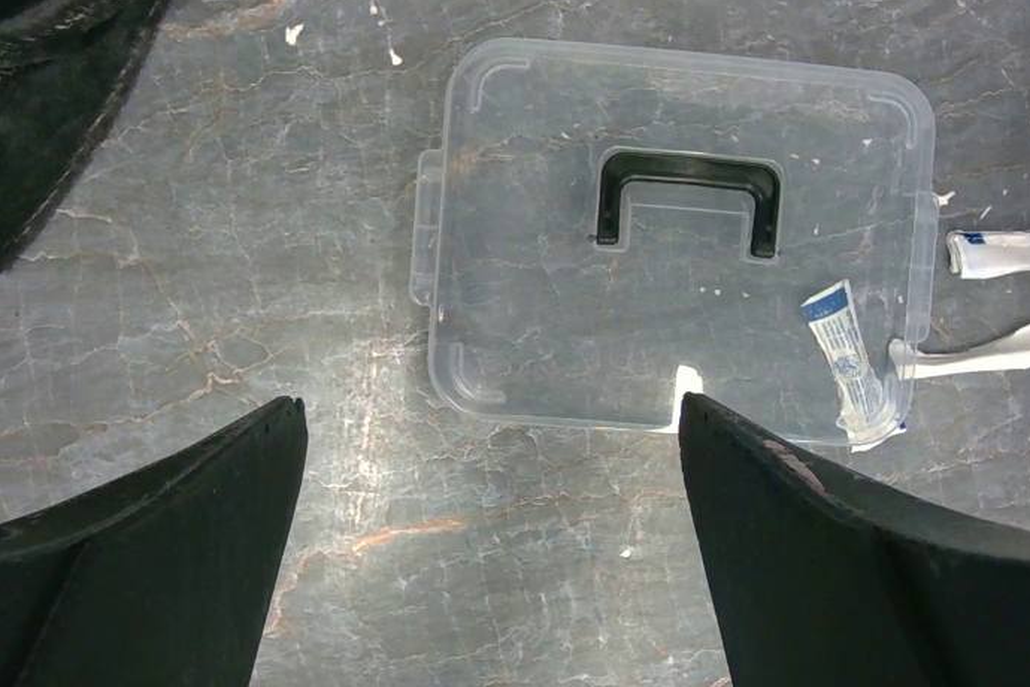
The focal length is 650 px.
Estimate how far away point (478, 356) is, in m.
0.30
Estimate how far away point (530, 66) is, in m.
0.29
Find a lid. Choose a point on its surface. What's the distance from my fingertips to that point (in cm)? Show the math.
Where the fingertips would meet: pixel (490, 411), depth ≈ 14.9 cm
Lid: pixel (662, 190), depth ≈ 27.9 cm
Ahead = object depth − fingertip depth = 27.9 − 14.9 = 13.0 cm
Right of the fingertips ≈ 7.3 cm
Down from the fingertips ≈ -7.9 cm
Straight-line distance = √(ahead² + right² + down²) = √(13.0² + 7.3² + (-7.9)²) = 16.9 cm
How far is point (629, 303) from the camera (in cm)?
30.5
